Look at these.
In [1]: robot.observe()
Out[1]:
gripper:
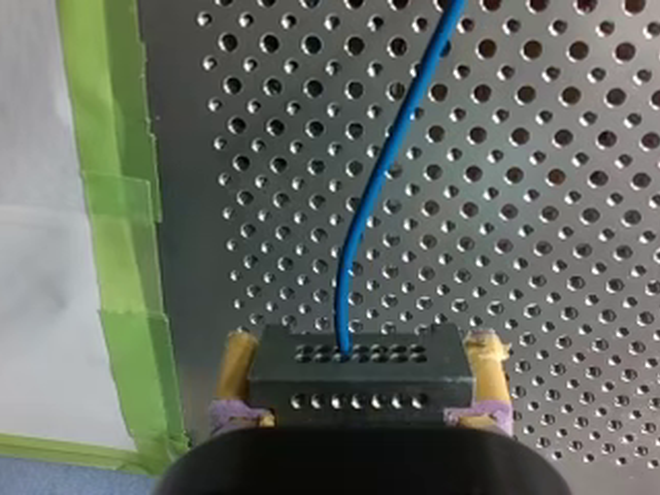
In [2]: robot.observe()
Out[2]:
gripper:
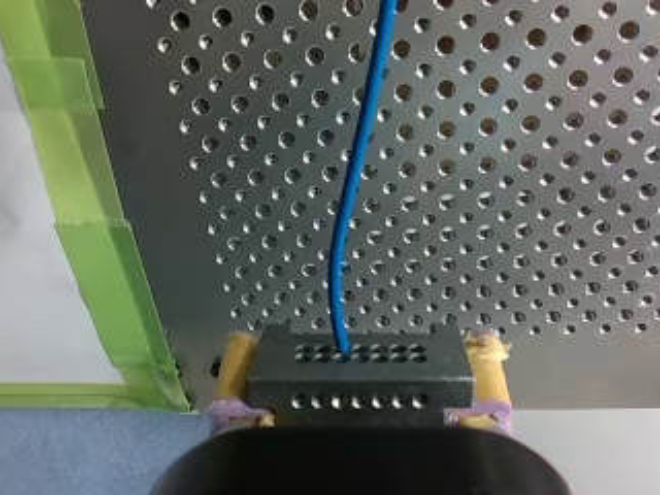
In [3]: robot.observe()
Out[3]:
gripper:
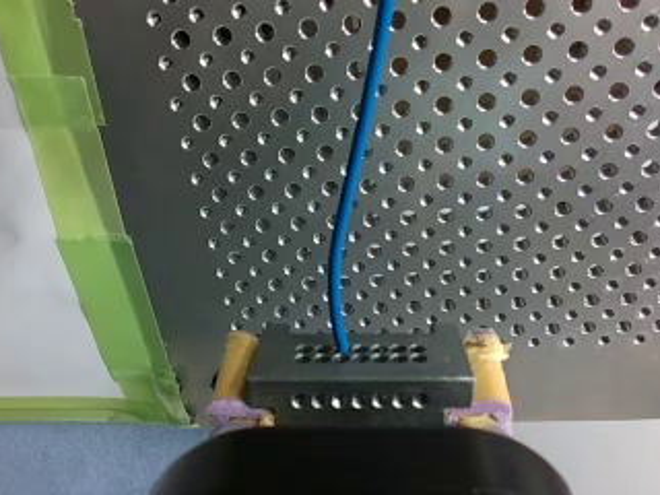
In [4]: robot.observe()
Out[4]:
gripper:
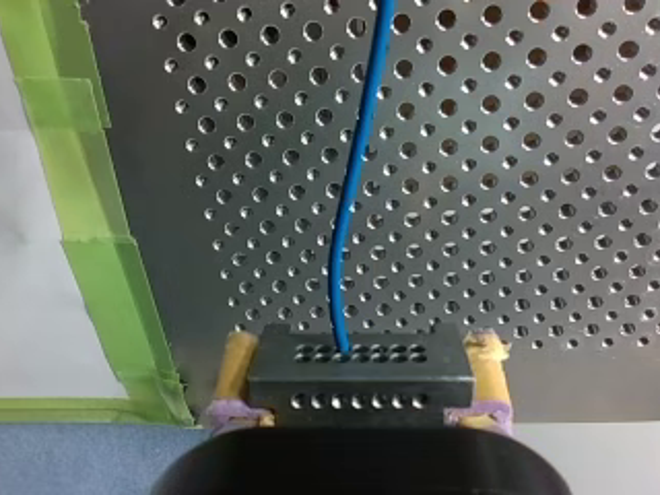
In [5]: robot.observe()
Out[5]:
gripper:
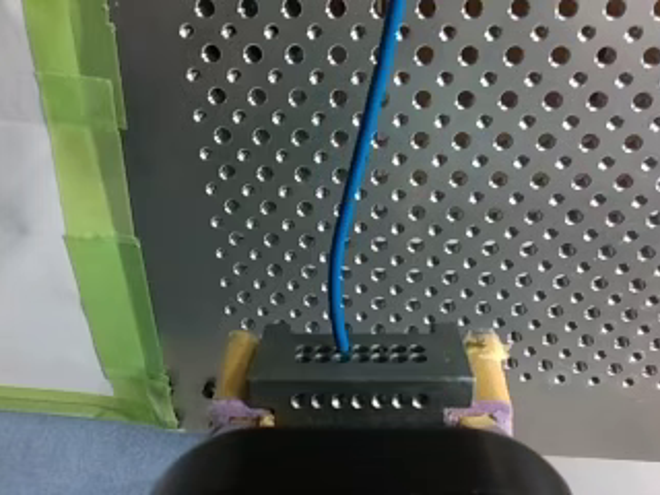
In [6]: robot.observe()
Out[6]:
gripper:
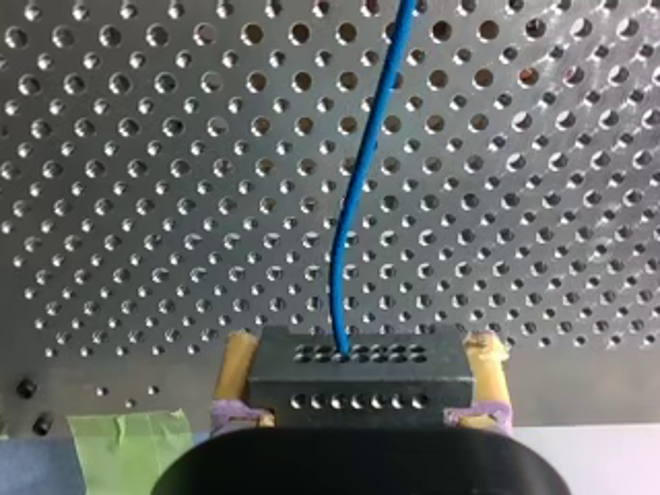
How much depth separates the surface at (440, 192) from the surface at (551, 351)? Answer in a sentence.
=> Taking the surface at (440, 192) as the reference, the surface at (551, 351) is farther away by 4.9 cm.
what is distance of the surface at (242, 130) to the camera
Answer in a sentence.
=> From the lens, the surface at (242, 130) is about 29.0 cm away.
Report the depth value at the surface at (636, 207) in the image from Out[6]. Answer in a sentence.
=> The surface at (636, 207) in the image from Out[6] appears at a camera distance of 30.6 cm.
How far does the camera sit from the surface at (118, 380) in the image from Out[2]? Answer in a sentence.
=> The depth at the surface at (118, 380) in the image from Out[2] is 43.0 cm.
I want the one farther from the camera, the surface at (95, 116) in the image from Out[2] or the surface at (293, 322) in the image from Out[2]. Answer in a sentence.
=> Out of the surface at (95, 116) in the image from Out[2] and the surface at (293, 322) in the image from Out[2], the one further from the camera is the surface at (293, 322) in the image from Out[2].
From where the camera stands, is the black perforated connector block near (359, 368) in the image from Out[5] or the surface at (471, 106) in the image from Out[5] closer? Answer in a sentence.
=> Of the black perforated connector block near (359, 368) in the image from Out[5] and the surface at (471, 106) in the image from Out[5], nearest the camera position is the black perforated connector block near (359, 368) in the image from Out[5].
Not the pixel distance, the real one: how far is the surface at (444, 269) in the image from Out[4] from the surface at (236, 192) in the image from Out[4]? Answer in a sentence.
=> The distance from the surface at (444, 269) in the image from Out[4] to the surface at (236, 192) in the image from Out[4] is 12.2 cm.
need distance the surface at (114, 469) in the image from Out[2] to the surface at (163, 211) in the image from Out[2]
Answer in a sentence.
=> The segment joining the surface at (114, 469) in the image from Out[2] and the surface at (163, 211) in the image from Out[2] has a length of 24.8 cm.
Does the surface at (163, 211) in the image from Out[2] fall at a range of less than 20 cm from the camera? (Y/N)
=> N
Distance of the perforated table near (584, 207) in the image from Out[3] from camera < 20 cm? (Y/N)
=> N
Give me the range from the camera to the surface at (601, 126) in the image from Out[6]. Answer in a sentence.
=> Looking through the camera, the surface at (601, 126) in the image from Out[6] is about 28.6 cm away.
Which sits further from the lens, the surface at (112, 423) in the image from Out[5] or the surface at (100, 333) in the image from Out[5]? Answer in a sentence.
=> Comparing the surface at (100, 333) in the image from Out[5] with the surface at (112, 423) in the image from Out[5], the object at greater depth is the surface at (112, 423) in the image from Out[5].
